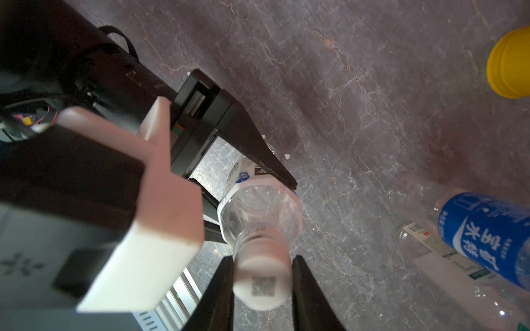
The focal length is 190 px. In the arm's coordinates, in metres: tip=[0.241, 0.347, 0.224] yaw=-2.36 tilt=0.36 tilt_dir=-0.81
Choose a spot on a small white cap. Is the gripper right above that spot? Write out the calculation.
Small white cap: pixel (263, 287)
Going straight down, the gripper lands at: (263, 268)
Offset right in the image ~ 0.000 m
Offset up in the image ~ -0.001 m
Image right, in the arm's axes = (cos(yaw), sin(yaw)) = (cos(-2.36), sin(-2.36)) = (-0.710, -0.704)
Image up, in the arm's axes = (-sin(yaw), cos(yaw)) = (0.704, -0.710)
Move = offset right * image right + offset up * image up = 0.000 * (-0.710, -0.704) + (-0.001) * (0.704, -0.710) = (-0.001, 0.001) m
New position = tip + move = (0.241, 0.347) + (-0.001, 0.001) = (0.240, 0.348) m
Distance to move = sqrt((-0.001)**2 + 0.001**2) = 0.001 m
Lined up (within 0.02 m)? 0.001 < 0.02, so yes
